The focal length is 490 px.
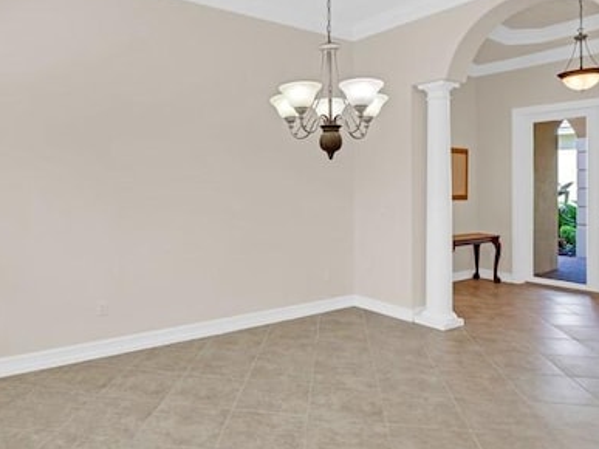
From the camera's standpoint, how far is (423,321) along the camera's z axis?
5055mm

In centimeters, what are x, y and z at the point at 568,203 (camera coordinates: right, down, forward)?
(346, -30, 701)

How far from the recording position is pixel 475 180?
25.1 feet

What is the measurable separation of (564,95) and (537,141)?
0.70 meters

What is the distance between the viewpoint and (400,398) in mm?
3378

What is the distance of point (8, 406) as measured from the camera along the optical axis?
115 inches

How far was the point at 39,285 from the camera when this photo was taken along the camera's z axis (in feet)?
11.3

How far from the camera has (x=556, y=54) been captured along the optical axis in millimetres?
6730

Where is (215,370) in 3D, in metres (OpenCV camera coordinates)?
(-0.63, 1.07, 3.69)

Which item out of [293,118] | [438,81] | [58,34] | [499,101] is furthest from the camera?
[499,101]

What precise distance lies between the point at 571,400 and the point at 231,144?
3145mm

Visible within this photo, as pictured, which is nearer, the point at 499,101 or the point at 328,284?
the point at 328,284

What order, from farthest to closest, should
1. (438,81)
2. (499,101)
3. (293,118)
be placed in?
(499,101)
(438,81)
(293,118)

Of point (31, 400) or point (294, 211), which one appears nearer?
point (31, 400)

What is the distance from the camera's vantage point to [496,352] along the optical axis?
14.3 ft

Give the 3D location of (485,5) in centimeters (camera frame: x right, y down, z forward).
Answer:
(156, -188, 435)

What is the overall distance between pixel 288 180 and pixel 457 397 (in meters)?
2.47

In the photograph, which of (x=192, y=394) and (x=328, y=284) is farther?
(x=328, y=284)

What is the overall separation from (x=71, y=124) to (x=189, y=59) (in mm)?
1230

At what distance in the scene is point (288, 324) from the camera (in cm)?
493

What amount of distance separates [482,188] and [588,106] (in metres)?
1.68

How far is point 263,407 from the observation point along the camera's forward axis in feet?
10.3

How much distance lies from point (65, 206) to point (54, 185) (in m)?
0.18
